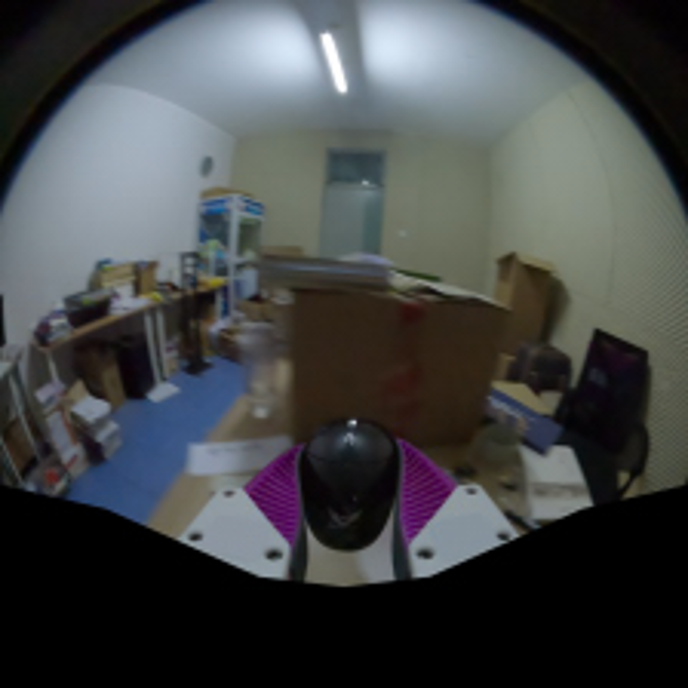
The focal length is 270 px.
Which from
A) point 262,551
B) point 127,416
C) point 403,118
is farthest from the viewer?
point 403,118

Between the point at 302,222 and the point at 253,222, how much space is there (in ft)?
2.390

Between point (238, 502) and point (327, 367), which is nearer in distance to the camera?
point (238, 502)

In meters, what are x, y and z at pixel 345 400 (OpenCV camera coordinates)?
(0.002, 0.105, 0.483)

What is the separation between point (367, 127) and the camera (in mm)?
3101

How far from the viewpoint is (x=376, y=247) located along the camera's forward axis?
3.654m

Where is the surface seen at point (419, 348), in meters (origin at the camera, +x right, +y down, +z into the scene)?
(0.130, 0.009, 0.456)

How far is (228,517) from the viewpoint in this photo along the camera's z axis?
0.078m

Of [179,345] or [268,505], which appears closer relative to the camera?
[268,505]

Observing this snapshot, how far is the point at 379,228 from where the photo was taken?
358.2 centimetres

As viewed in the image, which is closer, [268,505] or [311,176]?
[268,505]

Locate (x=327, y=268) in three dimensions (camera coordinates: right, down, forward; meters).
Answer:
(-0.031, -0.131, 0.462)

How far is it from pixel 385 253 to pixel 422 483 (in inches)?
151.69

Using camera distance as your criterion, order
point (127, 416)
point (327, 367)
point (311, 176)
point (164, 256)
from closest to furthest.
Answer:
point (327, 367), point (127, 416), point (164, 256), point (311, 176)

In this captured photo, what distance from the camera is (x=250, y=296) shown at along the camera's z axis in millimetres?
3257

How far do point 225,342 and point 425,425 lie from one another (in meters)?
2.519

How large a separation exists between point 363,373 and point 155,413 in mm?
1887

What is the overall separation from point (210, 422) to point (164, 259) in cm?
205.6

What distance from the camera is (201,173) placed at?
108.05 inches

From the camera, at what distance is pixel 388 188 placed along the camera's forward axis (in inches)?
133.90

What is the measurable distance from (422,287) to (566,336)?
6.314ft

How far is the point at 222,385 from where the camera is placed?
7.047ft

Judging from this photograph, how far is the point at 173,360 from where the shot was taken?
2237 millimetres
